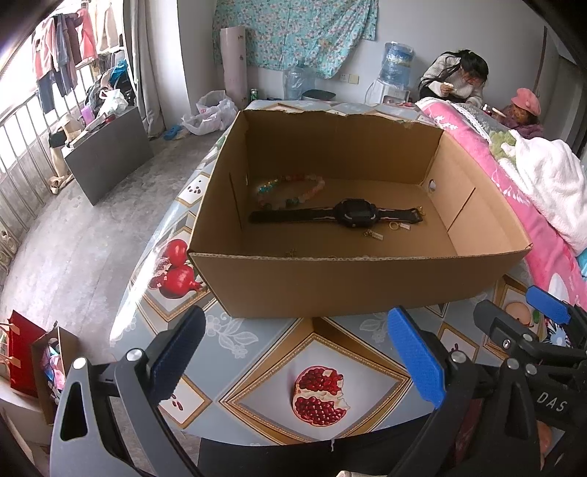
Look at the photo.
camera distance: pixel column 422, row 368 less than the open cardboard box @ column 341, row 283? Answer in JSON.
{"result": true}
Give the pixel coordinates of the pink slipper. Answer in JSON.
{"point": null}
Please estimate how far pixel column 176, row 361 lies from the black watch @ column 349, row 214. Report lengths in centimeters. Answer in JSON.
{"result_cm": 25.5}
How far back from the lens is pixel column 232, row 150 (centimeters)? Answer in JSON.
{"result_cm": 22.2}
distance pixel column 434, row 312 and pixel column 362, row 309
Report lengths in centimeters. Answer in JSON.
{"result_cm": 9.7}
